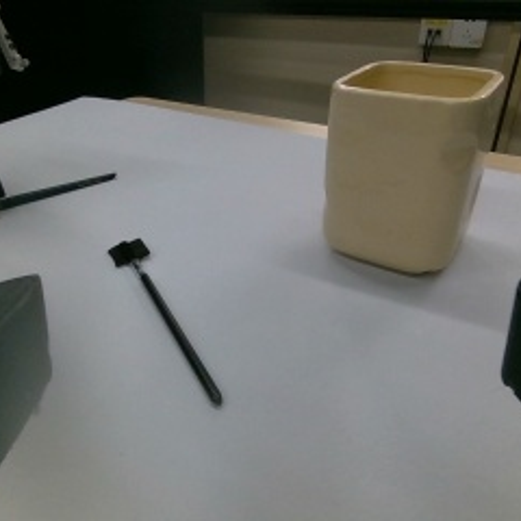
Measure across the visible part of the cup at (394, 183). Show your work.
Actual size ≈ 13.2 cm
Endpoints: (377, 263), (421, 64)
Apparent size = √((421 - 377)² + (263 - 64)²) = 204 px
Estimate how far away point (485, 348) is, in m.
0.240
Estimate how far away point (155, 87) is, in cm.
132.4
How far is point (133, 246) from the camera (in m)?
0.333
